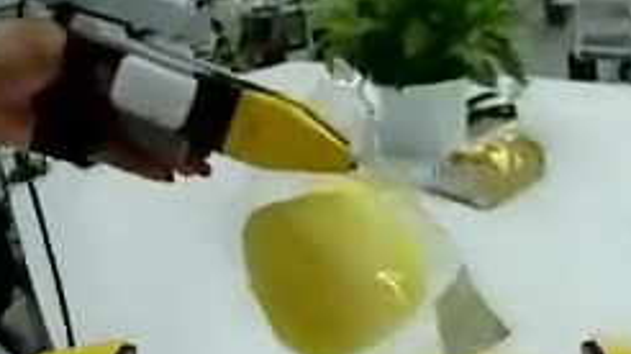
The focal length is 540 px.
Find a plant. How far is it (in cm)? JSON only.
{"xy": [419, 29], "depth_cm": 79.9}
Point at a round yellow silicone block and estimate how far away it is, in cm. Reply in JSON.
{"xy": [334, 255], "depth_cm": 20.3}
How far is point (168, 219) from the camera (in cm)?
79.4
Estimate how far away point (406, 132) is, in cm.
89.1
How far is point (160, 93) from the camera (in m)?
0.200
